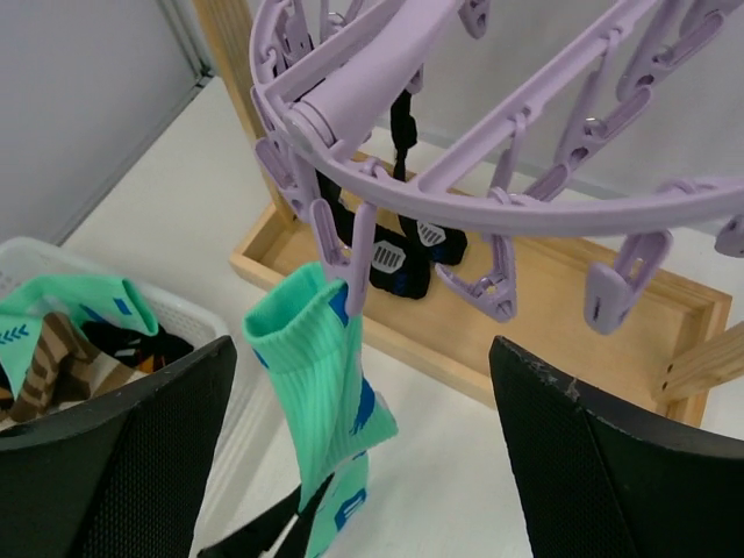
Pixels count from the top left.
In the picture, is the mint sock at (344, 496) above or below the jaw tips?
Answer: below
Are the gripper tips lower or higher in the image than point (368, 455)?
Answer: higher
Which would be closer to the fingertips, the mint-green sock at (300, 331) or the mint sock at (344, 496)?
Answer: the mint-green sock
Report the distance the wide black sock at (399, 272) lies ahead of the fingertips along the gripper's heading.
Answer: 30.2 cm
